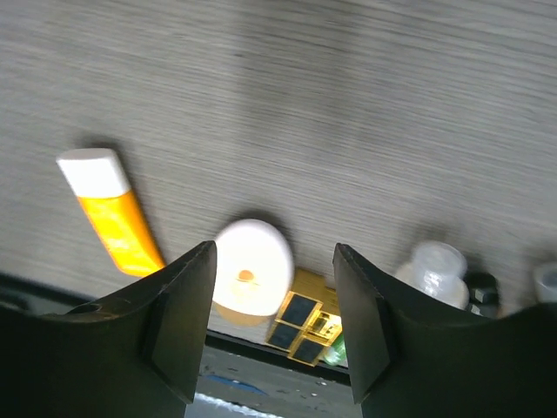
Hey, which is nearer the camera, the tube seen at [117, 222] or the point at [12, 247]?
The tube seen at [117, 222] is closer to the camera.
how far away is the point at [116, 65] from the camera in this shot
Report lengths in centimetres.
About 18.0 centimetres from the camera.
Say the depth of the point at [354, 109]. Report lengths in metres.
Maybe 0.171 metres.
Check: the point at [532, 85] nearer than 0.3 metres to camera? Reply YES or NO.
YES
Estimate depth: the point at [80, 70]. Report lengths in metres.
Its depth is about 0.185 metres.
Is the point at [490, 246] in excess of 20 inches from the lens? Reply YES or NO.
NO
